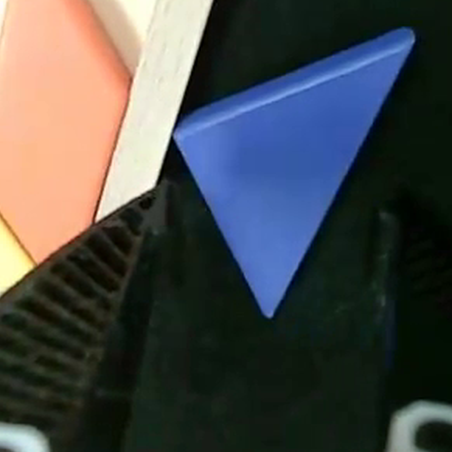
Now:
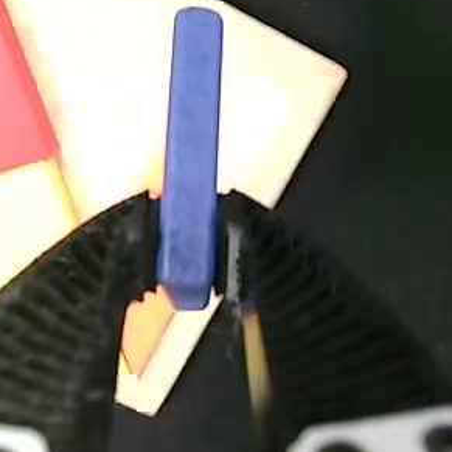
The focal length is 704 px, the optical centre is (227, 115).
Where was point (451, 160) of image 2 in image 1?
out of view
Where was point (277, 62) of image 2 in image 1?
out of view
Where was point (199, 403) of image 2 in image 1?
[174, 320]
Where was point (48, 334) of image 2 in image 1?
on the gripper
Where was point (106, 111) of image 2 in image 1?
out of view
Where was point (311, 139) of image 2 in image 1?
out of view
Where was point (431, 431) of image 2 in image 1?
on the gripper
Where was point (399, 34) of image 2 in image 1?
out of view
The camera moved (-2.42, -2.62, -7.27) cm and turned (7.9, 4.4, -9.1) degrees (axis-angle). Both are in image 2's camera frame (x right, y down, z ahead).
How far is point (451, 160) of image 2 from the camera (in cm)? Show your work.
Same point in image 1: out of view, so can't triangulate
Estimated depth ≈ 20.7 cm
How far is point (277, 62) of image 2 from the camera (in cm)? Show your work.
Same point in image 1: out of view, so can't triangulate
Estimated depth ≈ 19.3 cm
